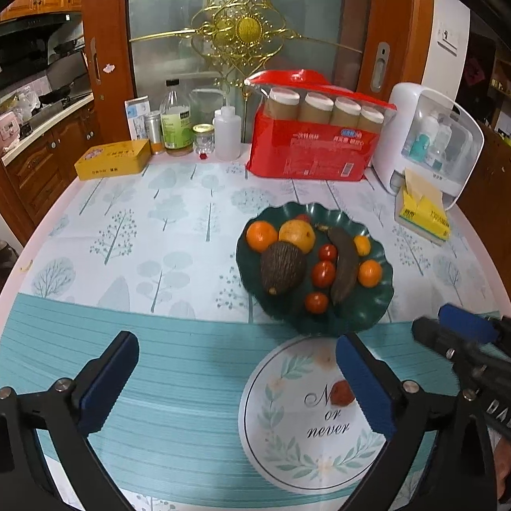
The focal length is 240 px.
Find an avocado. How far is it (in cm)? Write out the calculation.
Location: (281, 267)
Edges: (282, 294), (284, 241)
Span in pixels = sqrt((284 - 282)^2 + (294 - 241)^2) = 53 px
Real span ≈ 6.5 cm
Depth = focal length * real span / span in pixels = 240 * 6.5 / 53 = 29.4 cm
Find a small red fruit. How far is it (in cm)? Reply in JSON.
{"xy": [342, 393], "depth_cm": 21.7}
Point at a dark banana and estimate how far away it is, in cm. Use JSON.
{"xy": [346, 267], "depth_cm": 30.6}
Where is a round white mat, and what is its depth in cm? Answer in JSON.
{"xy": [275, 424], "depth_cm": 22.1}
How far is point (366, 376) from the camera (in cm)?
7.7
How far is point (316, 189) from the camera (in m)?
0.477
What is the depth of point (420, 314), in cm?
29.9
